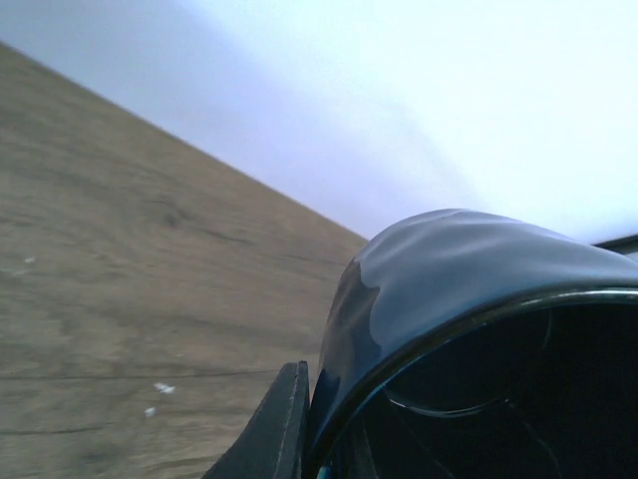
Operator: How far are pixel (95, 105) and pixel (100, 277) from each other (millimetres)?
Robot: 149
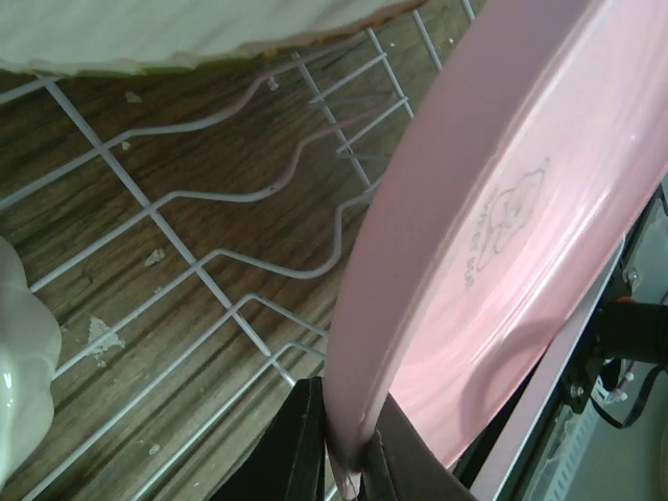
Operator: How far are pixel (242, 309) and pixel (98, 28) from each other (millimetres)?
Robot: 158
